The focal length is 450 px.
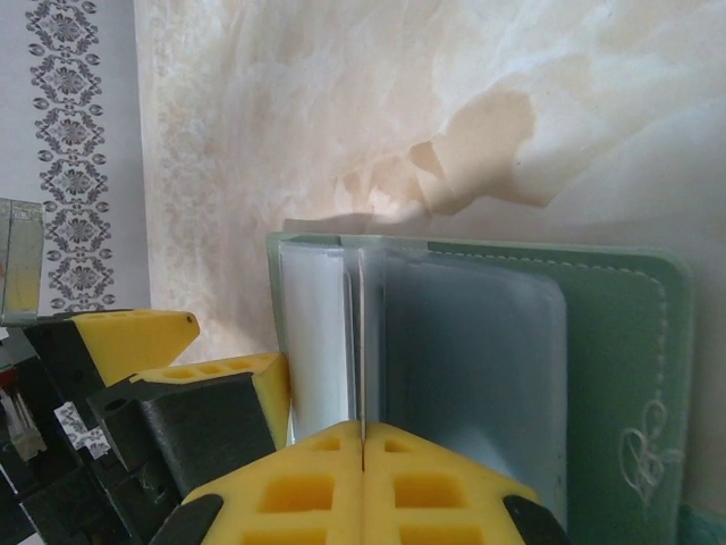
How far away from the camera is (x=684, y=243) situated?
0.07 m

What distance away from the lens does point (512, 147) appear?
9.7cm

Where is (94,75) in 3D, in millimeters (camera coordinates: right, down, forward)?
(-332, -249, 546)

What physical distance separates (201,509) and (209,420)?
90 millimetres

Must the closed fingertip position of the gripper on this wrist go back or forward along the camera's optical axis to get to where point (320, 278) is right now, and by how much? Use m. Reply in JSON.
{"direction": "forward", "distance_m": 0.055}

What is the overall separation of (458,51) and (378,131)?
3.6 centimetres

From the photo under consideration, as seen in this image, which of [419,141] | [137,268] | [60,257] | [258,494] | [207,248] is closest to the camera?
[258,494]

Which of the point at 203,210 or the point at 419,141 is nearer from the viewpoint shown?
the point at 419,141

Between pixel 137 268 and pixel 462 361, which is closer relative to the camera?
pixel 462 361

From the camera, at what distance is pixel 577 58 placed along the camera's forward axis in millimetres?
84

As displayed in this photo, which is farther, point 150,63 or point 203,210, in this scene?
point 150,63

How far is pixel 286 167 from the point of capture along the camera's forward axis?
0.638 feet

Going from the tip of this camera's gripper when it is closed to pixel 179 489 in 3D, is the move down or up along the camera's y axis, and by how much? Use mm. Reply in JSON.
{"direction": "down", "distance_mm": 34}

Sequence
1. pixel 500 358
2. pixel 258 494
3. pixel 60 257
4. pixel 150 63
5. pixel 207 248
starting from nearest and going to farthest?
pixel 258 494 < pixel 500 358 < pixel 207 248 < pixel 150 63 < pixel 60 257

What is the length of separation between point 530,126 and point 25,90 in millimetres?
627

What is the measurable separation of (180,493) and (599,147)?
15.4 cm

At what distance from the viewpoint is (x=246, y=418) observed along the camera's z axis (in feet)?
0.51

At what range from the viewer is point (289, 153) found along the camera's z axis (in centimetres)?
19.1

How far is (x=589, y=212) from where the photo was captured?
0.276 feet

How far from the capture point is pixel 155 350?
250 millimetres

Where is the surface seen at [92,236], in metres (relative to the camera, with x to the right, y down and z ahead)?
(-0.344, -0.052, 0.563)

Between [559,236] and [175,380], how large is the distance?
0.12m

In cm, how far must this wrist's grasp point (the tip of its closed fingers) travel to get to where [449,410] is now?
2.5

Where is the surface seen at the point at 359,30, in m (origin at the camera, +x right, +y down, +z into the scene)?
(-0.001, -0.079, 0.142)

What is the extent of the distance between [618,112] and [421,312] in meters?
0.06

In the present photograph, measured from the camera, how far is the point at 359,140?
0.482 feet

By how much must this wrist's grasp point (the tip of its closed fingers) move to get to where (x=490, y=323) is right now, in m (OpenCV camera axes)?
(0.027, -0.026, 0.002)
